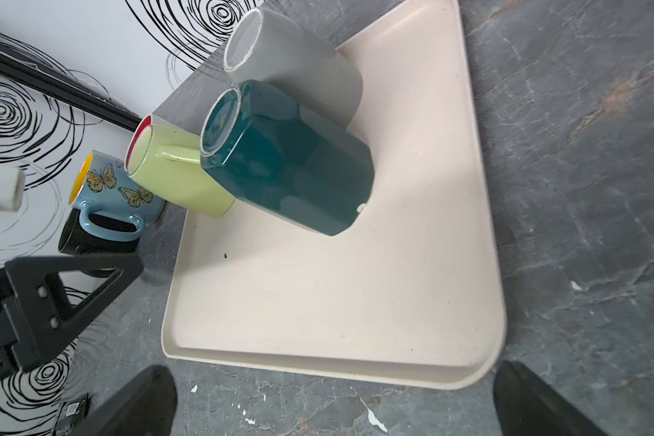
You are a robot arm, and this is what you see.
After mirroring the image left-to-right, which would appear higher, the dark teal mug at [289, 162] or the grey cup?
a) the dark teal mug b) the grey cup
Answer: b
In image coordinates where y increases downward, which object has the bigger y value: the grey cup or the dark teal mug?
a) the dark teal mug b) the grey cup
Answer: a
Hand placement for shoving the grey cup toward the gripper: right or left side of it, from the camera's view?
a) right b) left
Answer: b
